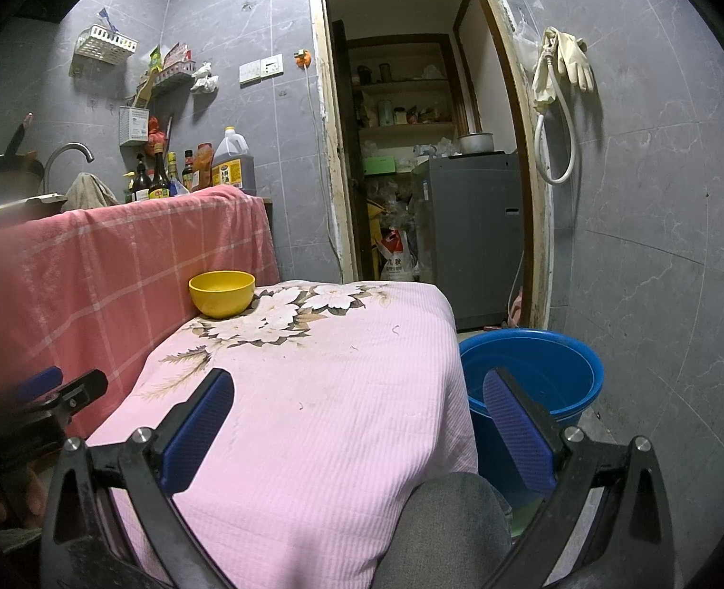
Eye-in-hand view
straight-line distance the pink floral cloth seen at column 312, row 406 to the yellow bowl seen at column 221, row 293: 316 mm
nearer the camera, the pink floral cloth seen at column 312, row 406 or point column 343, row 258: the pink floral cloth seen at column 312, row 406
estimated depth of the blue bucket seen at column 550, row 367: 463 mm
the yellow bowl seen at column 221, row 293 depth estimate: 481 mm
